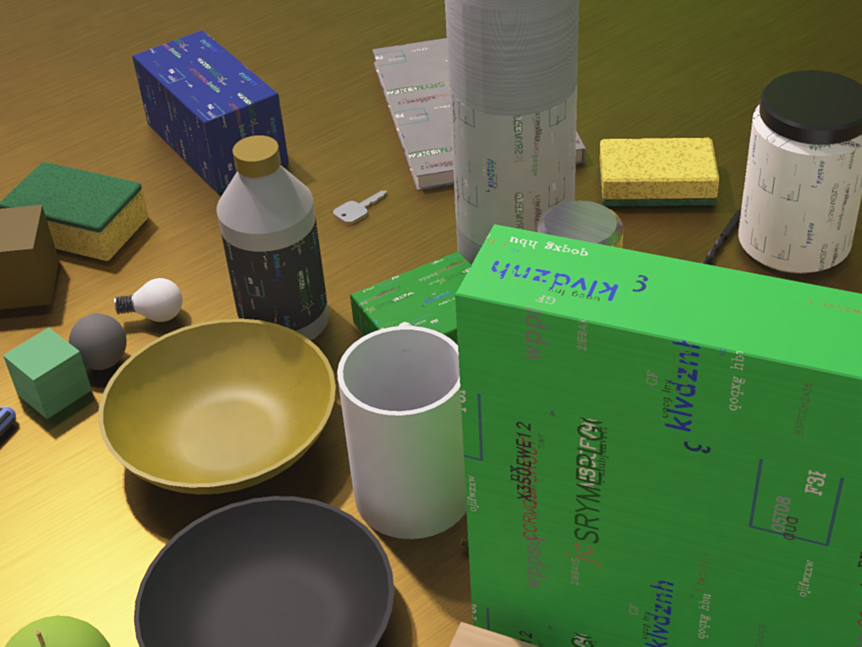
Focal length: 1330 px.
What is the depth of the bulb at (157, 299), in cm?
95.8
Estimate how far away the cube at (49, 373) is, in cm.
91.5
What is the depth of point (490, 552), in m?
0.70
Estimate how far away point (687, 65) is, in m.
1.21
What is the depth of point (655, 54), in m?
1.23
